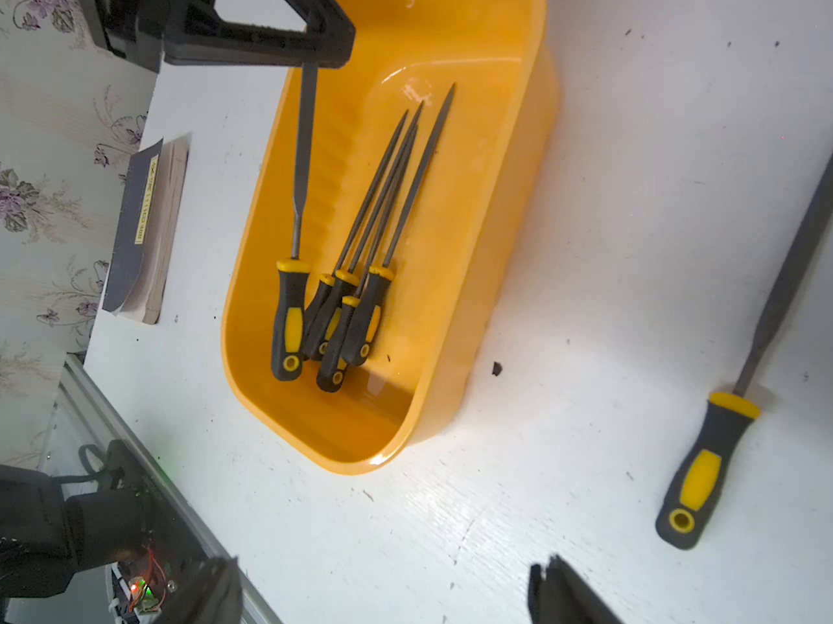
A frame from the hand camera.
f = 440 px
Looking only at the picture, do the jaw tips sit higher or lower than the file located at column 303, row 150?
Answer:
In the picture, the jaw tips appear lower than the file located at column 303, row 150.
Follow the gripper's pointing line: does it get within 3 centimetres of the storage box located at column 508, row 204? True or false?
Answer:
false
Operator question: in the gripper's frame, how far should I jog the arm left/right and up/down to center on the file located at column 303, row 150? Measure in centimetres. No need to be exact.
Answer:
You'd move 4 centimetres left and 7 centimetres up.
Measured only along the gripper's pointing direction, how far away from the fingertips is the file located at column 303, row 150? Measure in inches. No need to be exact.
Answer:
7 inches in the pointing direction.
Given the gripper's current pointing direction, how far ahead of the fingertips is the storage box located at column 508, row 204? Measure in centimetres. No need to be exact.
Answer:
Roughly 15 centimetres.
